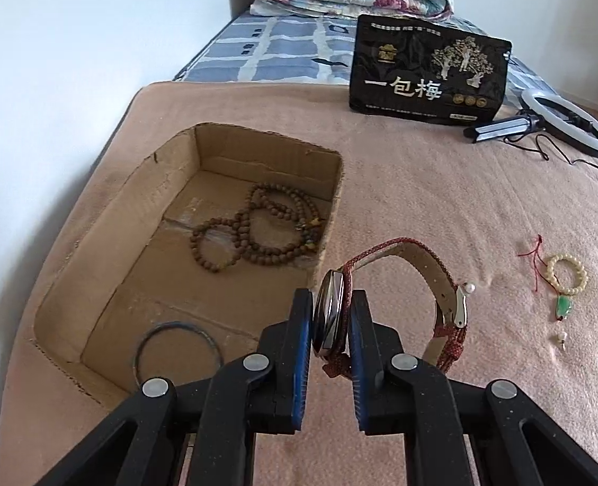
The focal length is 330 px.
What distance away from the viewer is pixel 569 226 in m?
0.317

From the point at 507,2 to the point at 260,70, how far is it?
1.506 m

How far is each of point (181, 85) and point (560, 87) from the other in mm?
2133

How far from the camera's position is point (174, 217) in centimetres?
30.6

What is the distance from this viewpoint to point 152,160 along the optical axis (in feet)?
0.919

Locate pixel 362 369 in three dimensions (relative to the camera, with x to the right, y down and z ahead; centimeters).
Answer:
(1.6, 3.3, 8.1)

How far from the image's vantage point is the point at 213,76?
0.562 meters

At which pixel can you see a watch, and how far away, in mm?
(329, 322), 107 mm

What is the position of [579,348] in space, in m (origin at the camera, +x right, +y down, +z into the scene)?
(0.267, 0.112, 0.217)

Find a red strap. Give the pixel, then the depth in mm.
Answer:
[451, 338], 109 mm

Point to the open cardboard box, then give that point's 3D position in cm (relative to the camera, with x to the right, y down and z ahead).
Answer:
(268, 147), at (-3.1, -9.3, 31.2)

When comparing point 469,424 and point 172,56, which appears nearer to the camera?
point 469,424

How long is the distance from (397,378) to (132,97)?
21.67 inches

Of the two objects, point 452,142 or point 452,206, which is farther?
point 452,142

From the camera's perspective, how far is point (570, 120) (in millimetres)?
503

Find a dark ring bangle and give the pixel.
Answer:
[178, 351]

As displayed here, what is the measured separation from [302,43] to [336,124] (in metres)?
0.416

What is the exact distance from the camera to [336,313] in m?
0.108

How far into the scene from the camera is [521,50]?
1257 millimetres

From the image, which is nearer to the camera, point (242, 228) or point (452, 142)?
point (242, 228)

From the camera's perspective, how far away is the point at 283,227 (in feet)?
1.000
